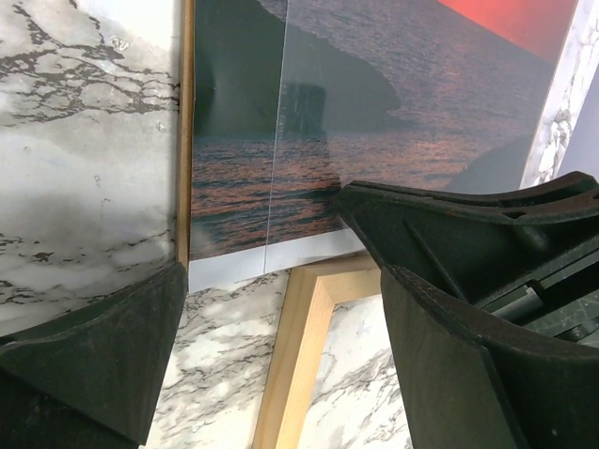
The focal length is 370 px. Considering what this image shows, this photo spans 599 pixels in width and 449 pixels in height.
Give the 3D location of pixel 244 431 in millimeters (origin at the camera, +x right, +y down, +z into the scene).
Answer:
(-34, 128, 224)

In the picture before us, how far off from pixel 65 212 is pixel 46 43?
0.052 meters

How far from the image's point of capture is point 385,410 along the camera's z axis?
36.1cm

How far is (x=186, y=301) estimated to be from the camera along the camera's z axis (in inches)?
6.62

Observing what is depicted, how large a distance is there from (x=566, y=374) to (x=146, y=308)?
0.103 m

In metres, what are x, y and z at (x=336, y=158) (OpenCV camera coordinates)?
(0.020, -0.036, 0.198)

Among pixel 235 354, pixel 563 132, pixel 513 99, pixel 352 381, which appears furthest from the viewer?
pixel 563 132

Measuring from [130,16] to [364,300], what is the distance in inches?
8.73

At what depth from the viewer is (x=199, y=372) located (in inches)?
7.32

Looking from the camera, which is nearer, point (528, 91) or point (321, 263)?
point (321, 263)

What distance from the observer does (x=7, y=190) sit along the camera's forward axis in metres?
0.112

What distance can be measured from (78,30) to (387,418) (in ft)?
1.314

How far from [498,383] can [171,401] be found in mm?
162

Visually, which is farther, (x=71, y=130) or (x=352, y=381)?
(x=352, y=381)

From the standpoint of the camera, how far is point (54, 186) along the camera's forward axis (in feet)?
0.395

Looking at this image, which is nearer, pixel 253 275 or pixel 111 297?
pixel 111 297

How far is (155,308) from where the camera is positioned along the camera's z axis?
11.8 cm

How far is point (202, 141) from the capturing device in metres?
0.144

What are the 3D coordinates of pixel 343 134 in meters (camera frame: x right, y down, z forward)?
(0.024, -0.048, 0.197)

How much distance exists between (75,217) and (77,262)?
0.017 metres

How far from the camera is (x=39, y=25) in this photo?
106 millimetres

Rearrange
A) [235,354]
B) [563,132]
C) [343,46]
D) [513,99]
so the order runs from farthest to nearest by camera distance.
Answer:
[563,132] → [513,99] → [235,354] → [343,46]

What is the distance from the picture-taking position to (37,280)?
0.410 ft
